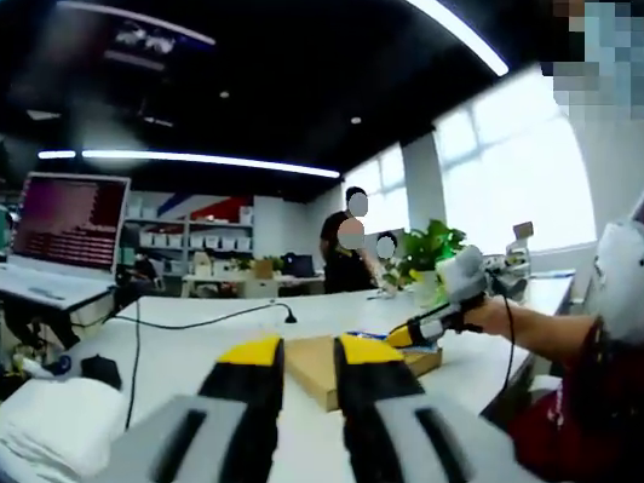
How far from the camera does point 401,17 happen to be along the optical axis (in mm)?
1555

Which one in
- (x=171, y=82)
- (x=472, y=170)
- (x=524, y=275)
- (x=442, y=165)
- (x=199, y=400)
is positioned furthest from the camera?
(x=442, y=165)

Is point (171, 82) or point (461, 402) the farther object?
point (171, 82)

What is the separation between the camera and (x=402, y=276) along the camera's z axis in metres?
1.146

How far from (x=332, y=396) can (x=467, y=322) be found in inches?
8.70

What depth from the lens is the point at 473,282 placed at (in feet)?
1.022

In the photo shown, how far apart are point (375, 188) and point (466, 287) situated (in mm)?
3974

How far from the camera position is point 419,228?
3.206 meters

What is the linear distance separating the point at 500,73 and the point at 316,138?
2941 millimetres

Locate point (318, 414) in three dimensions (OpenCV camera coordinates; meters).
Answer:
(-0.001, 0.197, 0.239)

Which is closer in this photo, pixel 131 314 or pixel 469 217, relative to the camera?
pixel 131 314

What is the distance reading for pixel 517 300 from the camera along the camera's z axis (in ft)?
2.165

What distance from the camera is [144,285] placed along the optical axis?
3411mm

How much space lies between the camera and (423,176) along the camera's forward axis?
10.283 feet

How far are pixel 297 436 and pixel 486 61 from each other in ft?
8.712

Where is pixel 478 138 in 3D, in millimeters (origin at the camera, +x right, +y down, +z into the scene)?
(1797, -1128, 2301)

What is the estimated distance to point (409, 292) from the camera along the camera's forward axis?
1.383 meters

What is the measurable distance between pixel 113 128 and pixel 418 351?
467.9cm

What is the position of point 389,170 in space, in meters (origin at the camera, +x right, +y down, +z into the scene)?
(1.069, -1.114, 3.793)

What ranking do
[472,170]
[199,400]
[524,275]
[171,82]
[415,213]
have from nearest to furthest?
1. [199,400]
2. [171,82]
3. [524,275]
4. [472,170]
5. [415,213]

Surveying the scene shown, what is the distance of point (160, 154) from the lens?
10.423 feet

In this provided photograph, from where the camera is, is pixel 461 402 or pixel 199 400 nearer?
pixel 199 400

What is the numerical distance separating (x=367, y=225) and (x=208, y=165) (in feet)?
10.901
